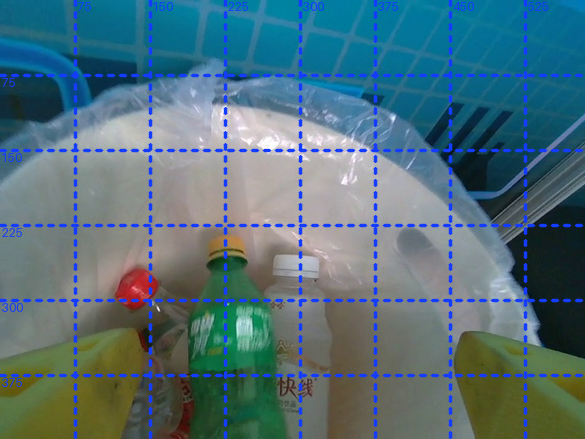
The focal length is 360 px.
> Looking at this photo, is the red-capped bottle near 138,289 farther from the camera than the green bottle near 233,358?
Yes.
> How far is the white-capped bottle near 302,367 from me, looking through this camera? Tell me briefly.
About 27.5 cm from the camera.
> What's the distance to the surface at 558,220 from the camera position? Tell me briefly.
58.9 cm from the camera.
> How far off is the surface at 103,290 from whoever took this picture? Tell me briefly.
Roughly 25.8 cm from the viewpoint.
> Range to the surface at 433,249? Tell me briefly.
Estimated at 22.9 cm.
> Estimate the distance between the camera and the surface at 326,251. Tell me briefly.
Approximately 29.9 cm.
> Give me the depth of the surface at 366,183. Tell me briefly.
Approximately 25.2 cm.
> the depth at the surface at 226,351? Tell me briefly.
Roughly 22.3 cm from the viewpoint.
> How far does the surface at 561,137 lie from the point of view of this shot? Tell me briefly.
Looks like 49.6 cm.
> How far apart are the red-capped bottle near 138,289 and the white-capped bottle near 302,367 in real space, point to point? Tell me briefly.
Approximately 14.1 cm.
